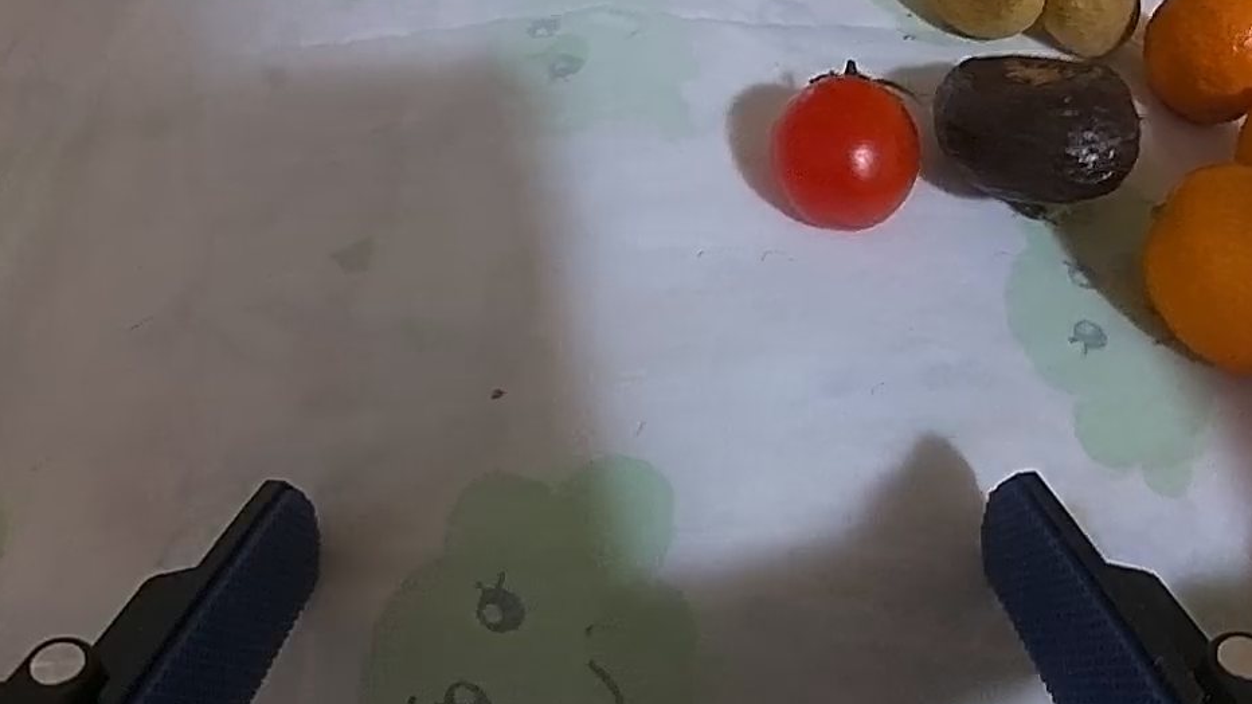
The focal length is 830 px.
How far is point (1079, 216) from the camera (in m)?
0.151
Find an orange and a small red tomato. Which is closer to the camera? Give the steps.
Orange: pixel (1236, 264), depth ≈ 11.4 cm
Small red tomato: pixel (848, 136), depth ≈ 13.5 cm
Depths: 11.4 < 13.5
Answer: orange
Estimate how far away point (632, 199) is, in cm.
15.0
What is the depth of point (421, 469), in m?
0.118
